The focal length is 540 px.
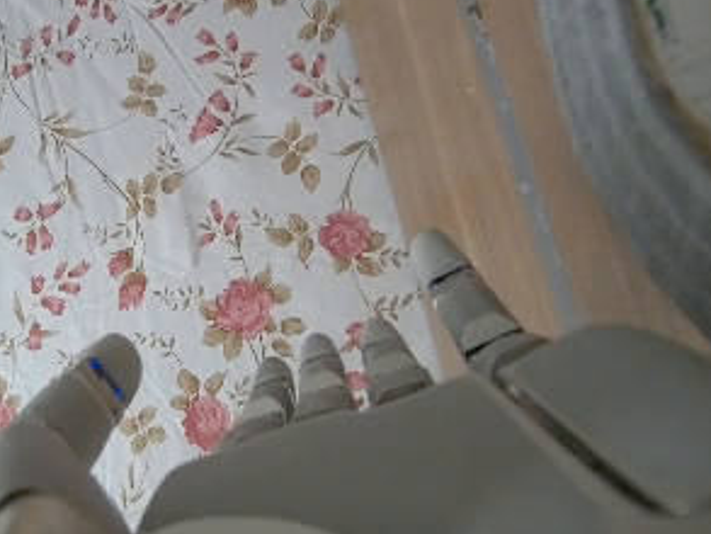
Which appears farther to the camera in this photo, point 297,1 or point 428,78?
point 297,1

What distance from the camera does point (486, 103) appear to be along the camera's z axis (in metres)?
0.305

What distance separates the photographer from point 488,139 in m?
0.313

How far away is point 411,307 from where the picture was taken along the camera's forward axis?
506mm

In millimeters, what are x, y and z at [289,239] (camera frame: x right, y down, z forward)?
(-64, -24, 506)

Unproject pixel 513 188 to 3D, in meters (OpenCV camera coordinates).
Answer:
(0.072, -0.035, 0.300)

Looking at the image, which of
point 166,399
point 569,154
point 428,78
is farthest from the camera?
point 166,399

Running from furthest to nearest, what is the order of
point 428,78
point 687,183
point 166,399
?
1. point 166,399
2. point 428,78
3. point 687,183

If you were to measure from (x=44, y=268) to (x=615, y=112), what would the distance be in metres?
0.511

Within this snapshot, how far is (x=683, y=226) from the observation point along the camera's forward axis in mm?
101

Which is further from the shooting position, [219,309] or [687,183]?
[219,309]

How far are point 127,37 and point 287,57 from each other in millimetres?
172

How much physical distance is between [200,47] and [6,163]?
9.21 inches

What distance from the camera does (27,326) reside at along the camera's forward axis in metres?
0.468

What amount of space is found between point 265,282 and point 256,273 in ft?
0.041

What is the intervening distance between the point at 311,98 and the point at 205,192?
0.434 ft

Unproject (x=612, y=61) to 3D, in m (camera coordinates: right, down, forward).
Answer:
(0.041, -0.032, 0.108)

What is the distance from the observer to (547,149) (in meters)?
0.263

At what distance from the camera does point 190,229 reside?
0.499 metres

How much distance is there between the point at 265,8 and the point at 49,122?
0.249 meters

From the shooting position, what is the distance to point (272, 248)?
50.2 cm

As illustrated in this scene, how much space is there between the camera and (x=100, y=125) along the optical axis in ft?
1.681
